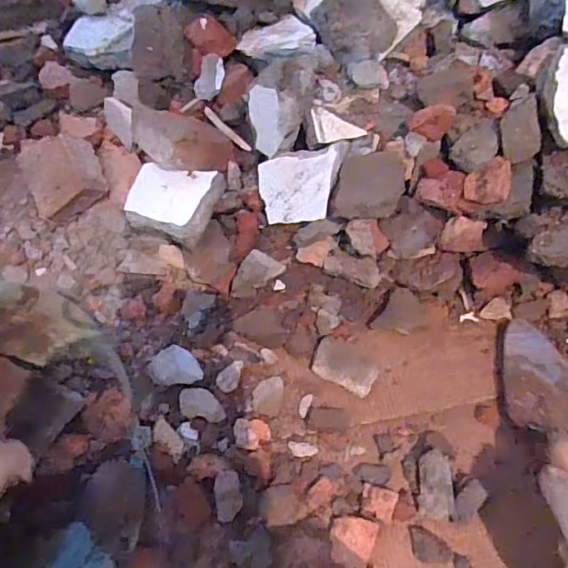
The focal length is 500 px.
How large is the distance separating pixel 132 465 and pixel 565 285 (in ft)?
1.76

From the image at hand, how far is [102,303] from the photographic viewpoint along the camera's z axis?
2.011 ft

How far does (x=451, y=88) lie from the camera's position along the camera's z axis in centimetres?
53.1

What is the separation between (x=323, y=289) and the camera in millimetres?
629

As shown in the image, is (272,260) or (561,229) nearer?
(561,229)

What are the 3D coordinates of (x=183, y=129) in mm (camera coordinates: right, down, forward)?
(-110, -170, 551)

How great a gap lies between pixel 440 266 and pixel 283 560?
36.3 centimetres

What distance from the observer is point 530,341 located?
0.58 meters

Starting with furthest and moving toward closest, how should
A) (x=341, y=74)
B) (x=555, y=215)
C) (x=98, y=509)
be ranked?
(x=341, y=74), (x=555, y=215), (x=98, y=509)

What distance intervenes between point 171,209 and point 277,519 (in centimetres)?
34.6

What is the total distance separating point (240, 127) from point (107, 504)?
0.45 metres

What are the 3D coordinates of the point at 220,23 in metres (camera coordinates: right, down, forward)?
(-0.082, -0.336, 0.648)

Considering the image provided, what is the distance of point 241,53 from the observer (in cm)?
65.1

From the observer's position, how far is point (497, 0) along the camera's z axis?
574mm

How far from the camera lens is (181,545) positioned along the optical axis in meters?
0.49

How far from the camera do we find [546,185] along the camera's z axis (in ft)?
1.71

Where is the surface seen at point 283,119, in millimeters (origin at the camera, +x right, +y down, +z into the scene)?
(0, -179, 545)

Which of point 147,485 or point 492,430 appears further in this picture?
point 492,430

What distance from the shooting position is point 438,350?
23.85 inches

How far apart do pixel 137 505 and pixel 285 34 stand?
56.5cm

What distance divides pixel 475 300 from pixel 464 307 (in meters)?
0.02

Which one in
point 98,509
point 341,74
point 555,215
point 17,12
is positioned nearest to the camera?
point 98,509
